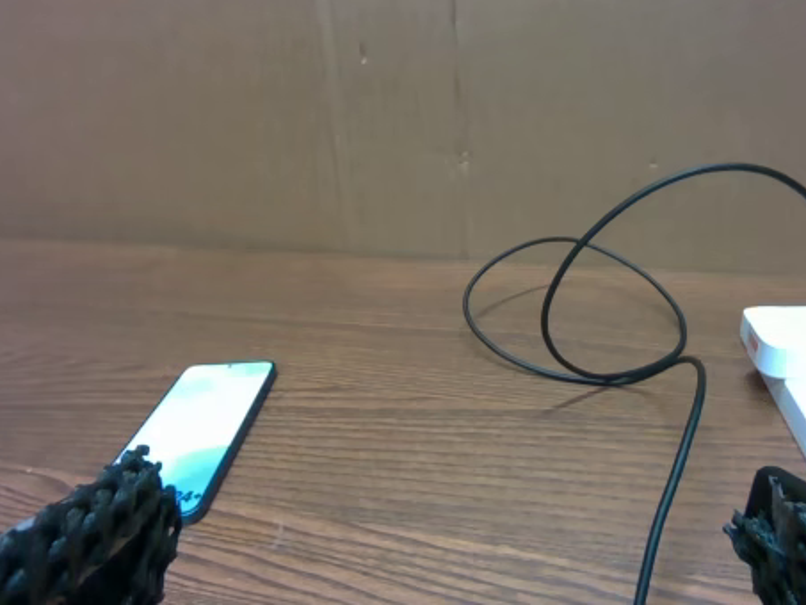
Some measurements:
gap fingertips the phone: 36 cm.
